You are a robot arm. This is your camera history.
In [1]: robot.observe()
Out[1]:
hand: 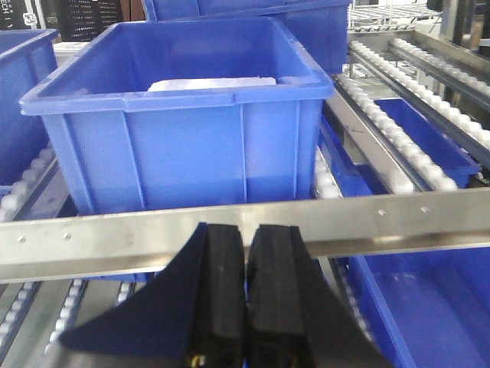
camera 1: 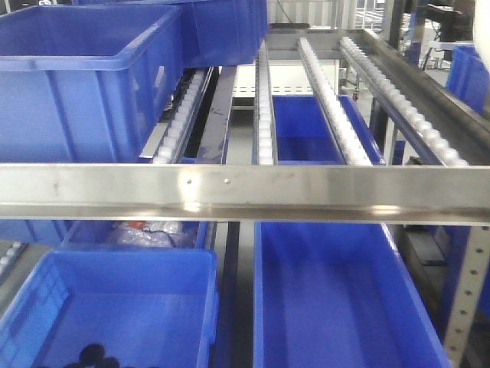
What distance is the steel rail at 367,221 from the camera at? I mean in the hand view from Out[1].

Relative to the camera, the steel rail at 367,221 sits at a depth of 0.494 m.

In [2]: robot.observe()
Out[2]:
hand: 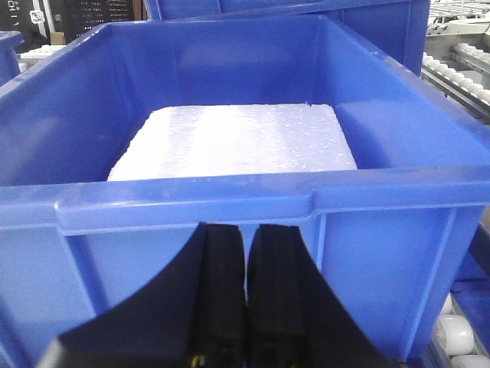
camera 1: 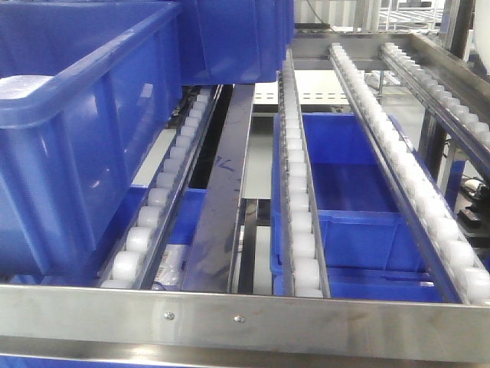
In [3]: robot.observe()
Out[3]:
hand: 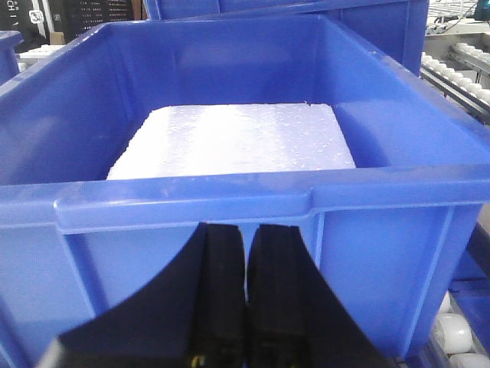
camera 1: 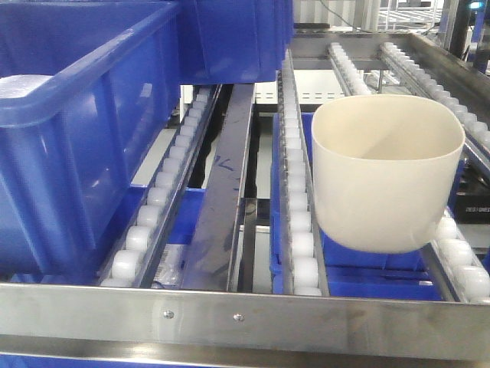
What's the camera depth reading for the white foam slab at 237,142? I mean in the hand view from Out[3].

The distance between the lens and the white foam slab at 237,142 is 0.424 m.

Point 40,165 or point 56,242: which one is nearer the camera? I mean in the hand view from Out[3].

In the comparison between point 40,165 and point 56,242, the closer to the camera is point 56,242.

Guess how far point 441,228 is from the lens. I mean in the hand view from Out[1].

As far as I can tell, point 441,228 is 0.501 m from the camera.

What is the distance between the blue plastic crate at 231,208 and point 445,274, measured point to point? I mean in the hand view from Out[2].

A straight line from the blue plastic crate at 231,208 to point 445,274 would be 0.152 m long.

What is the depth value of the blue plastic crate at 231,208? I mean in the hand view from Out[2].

From where the picture was taken, the blue plastic crate at 231,208 is about 0.174 m away.

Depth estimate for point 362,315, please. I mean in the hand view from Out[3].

The z-distance from the camera to point 362,315 is 0.254 m.

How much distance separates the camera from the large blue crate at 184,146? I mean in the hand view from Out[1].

From the lens, the large blue crate at 184,146 is about 0.450 m away.

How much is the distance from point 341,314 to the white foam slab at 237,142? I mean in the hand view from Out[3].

As the crow flies, point 341,314 to the white foam slab at 237,142 is 0.350 m.

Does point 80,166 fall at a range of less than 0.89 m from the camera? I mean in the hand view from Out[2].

yep

